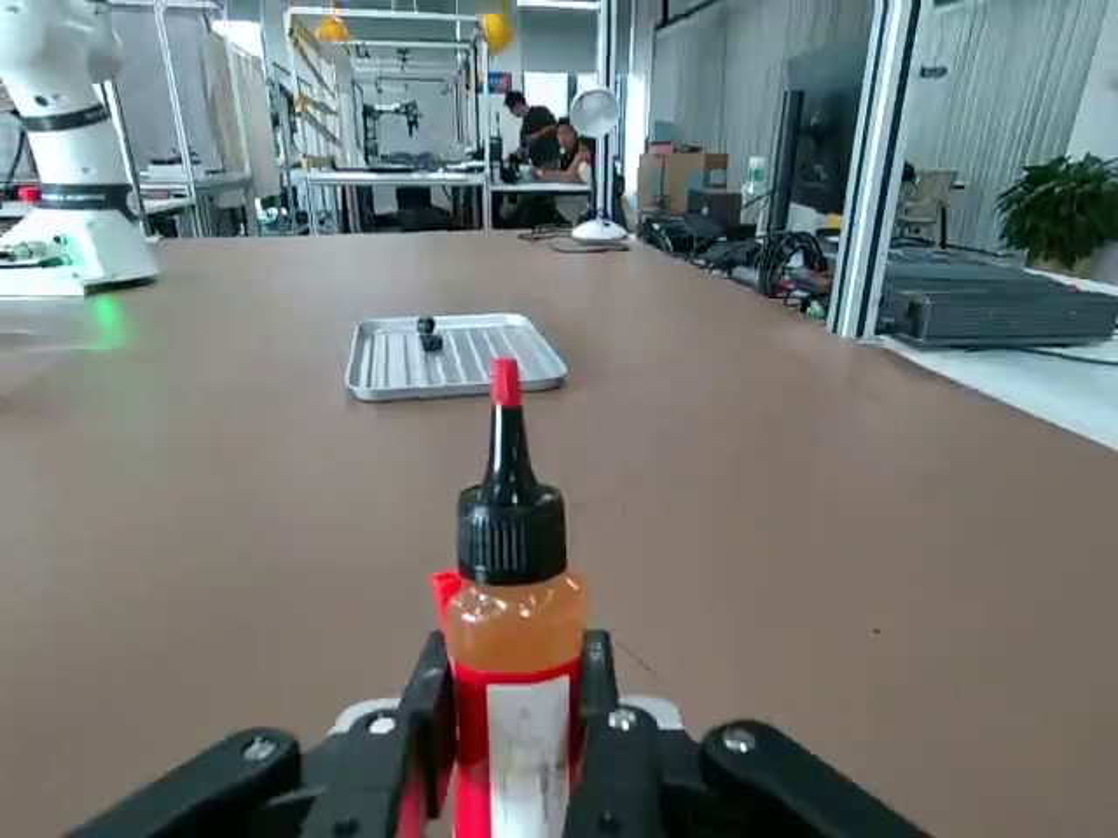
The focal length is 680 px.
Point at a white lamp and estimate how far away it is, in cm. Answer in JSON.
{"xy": [594, 117], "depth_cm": 149.3}
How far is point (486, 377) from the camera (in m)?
0.626
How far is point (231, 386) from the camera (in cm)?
61.6
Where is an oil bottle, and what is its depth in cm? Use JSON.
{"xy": [521, 638], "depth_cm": 12.2}
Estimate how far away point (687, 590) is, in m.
0.339
